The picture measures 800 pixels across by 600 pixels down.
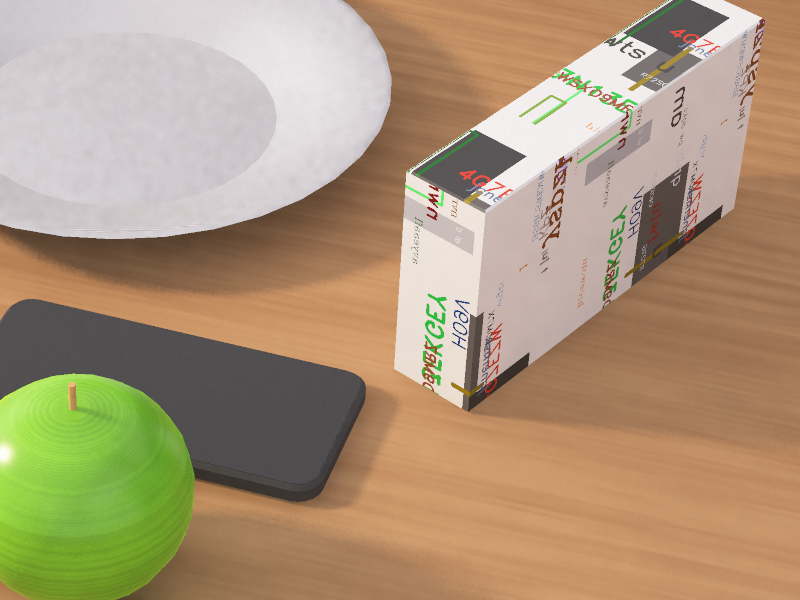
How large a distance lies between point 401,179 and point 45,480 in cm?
29.3

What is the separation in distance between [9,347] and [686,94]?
27.5 cm

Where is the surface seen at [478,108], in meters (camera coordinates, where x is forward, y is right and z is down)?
(1.086, 0.034, -0.084)

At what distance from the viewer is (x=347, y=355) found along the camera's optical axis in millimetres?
951

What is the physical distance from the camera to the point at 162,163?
1.04 metres

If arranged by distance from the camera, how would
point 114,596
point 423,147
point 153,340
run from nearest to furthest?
point 114,596 → point 153,340 → point 423,147

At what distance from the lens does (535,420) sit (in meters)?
0.93

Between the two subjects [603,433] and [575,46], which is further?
[575,46]

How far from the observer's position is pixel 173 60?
3.598ft

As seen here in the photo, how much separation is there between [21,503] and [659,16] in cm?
33.6

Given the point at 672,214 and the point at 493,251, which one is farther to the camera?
the point at 672,214

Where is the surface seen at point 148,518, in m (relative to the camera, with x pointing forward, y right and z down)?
(0.806, -0.082, 0.071)

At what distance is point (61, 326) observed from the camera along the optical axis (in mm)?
944

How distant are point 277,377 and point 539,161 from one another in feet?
0.42

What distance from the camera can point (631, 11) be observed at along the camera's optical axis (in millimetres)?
1155

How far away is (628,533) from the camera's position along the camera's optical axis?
2.895 feet

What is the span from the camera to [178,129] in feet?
3.46
